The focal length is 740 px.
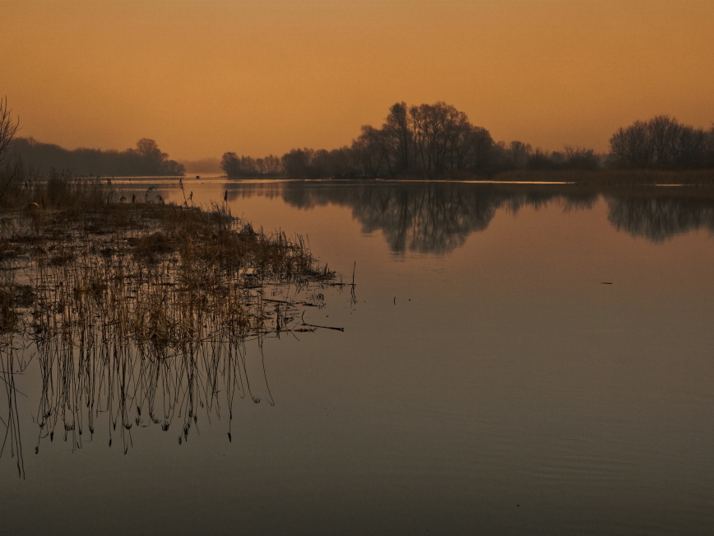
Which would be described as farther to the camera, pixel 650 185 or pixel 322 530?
pixel 650 185

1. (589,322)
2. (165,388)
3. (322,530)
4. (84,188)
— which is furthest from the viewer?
(84,188)

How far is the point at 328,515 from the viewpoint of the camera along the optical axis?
3.36 metres

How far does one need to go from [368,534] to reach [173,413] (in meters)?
1.90

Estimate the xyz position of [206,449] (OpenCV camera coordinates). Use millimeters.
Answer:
(-835, 1005, 4105)

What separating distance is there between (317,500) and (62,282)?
4415mm

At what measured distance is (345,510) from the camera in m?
3.40

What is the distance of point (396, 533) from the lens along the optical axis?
10.4 ft

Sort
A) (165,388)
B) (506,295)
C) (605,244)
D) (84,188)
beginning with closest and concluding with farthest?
(165,388) < (506,295) < (605,244) < (84,188)

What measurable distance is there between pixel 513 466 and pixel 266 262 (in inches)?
291

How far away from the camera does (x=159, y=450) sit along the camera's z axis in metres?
4.08

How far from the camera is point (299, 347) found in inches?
248

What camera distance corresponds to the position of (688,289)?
9.50 m

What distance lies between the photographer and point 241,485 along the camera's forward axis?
3662 mm

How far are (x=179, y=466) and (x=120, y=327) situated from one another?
237cm

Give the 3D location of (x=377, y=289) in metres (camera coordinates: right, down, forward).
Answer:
(0.26, 0.27, 9.33)

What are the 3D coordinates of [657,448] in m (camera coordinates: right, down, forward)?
(1.65, 0.99, 4.09)

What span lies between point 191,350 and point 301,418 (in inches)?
60.4

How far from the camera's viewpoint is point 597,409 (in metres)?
4.70

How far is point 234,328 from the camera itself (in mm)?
6699

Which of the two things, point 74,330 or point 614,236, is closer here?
point 74,330

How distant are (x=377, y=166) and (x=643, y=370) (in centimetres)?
6874

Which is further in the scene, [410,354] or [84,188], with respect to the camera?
[84,188]
